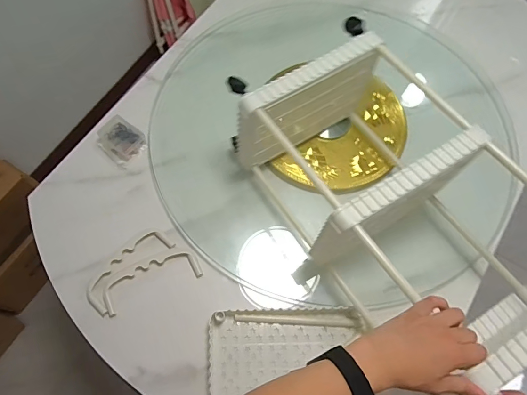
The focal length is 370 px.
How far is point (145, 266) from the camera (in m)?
0.699
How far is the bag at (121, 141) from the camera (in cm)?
81.5
